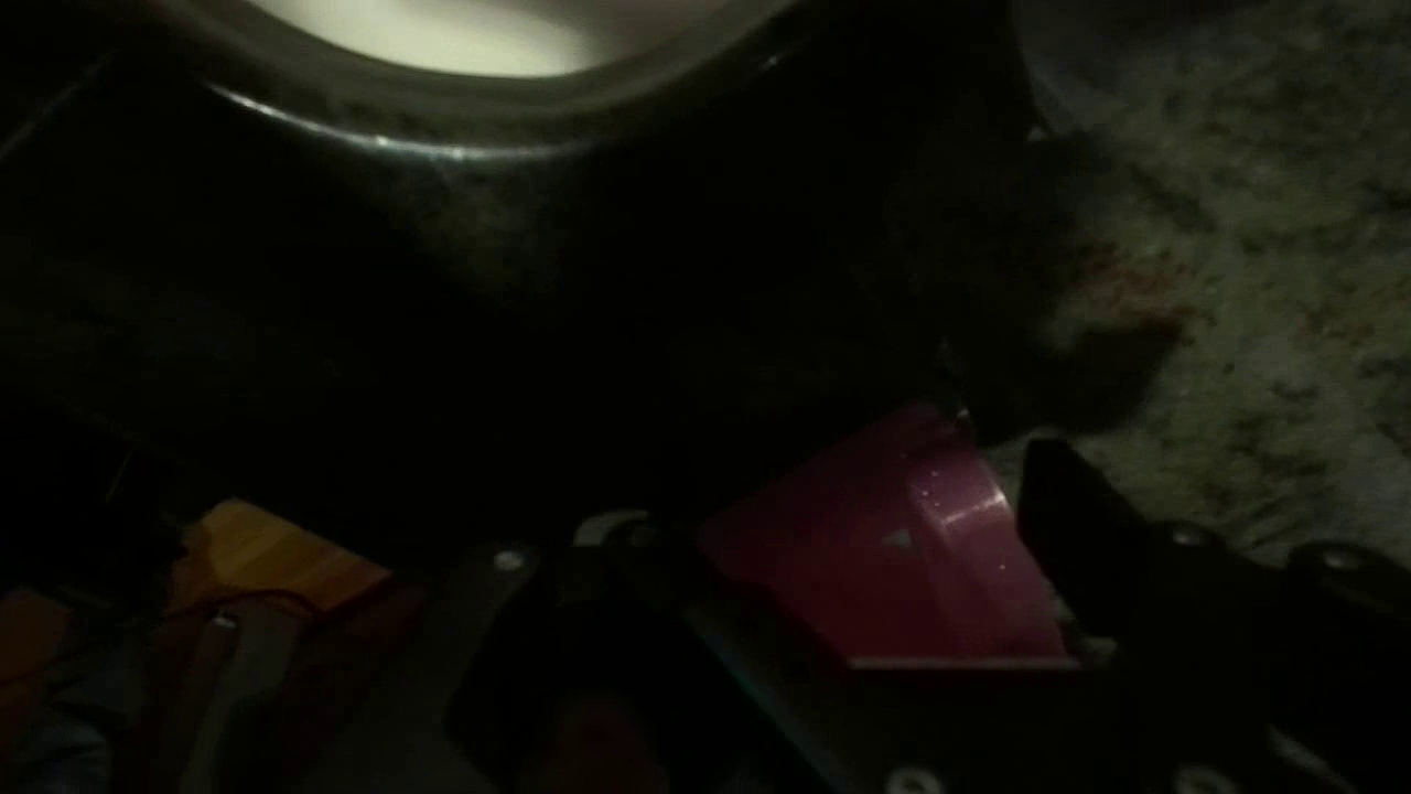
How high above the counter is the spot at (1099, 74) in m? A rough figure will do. 0.00 m
